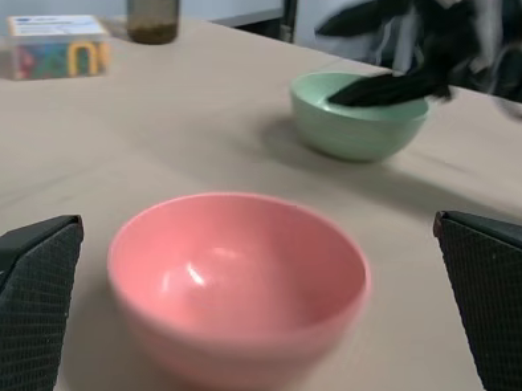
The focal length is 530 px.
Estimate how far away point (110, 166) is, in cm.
45.2
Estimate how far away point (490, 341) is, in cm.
8.4
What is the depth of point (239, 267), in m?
0.32
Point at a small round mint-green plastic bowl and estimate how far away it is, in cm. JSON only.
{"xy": [359, 114], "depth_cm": 44.5}
